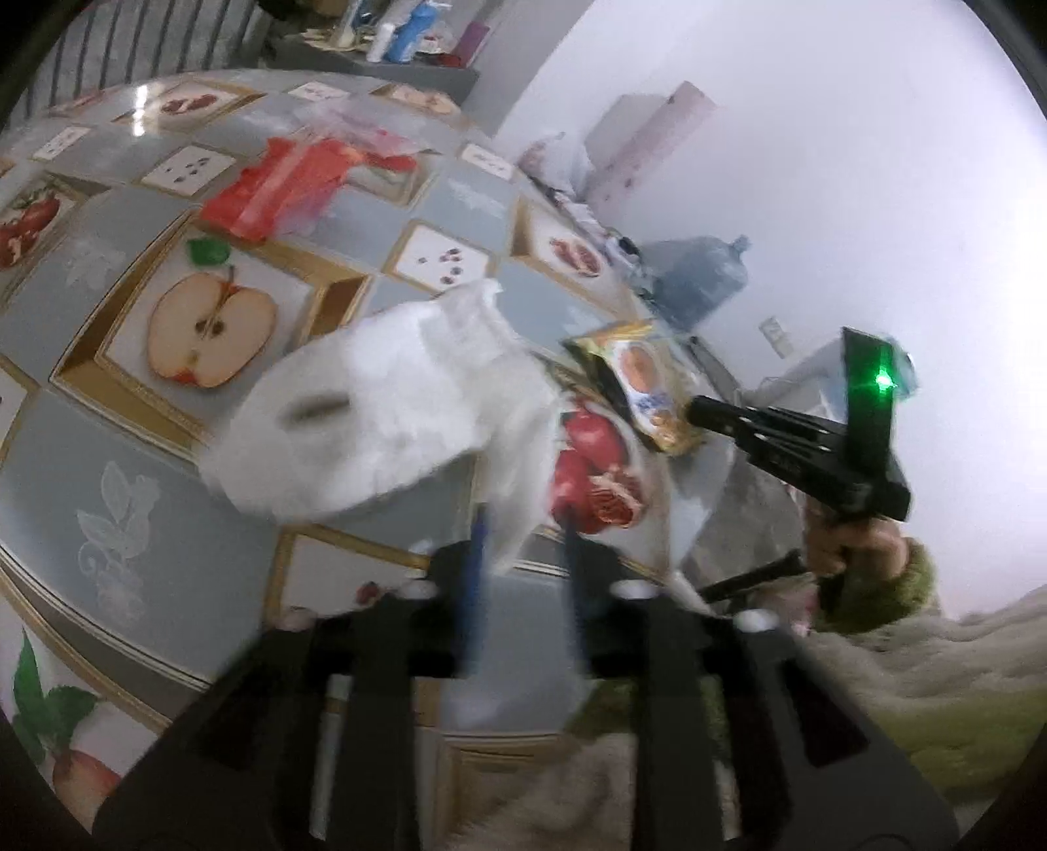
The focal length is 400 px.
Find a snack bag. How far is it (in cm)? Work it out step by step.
Pixel: (627, 364)
Opposite edges: (605, 327), (672, 454)
Size in pixels = sqrt((672 - 605)^2 + (454 - 327)^2) = 144 px
Physical size: about 9.8 cm
Depth = focal length * physical size / size in pixels = 400 * 9.8 / 144 = 27.2 cm
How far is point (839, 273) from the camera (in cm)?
117.1
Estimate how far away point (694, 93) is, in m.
1.010
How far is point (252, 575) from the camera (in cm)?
10.7
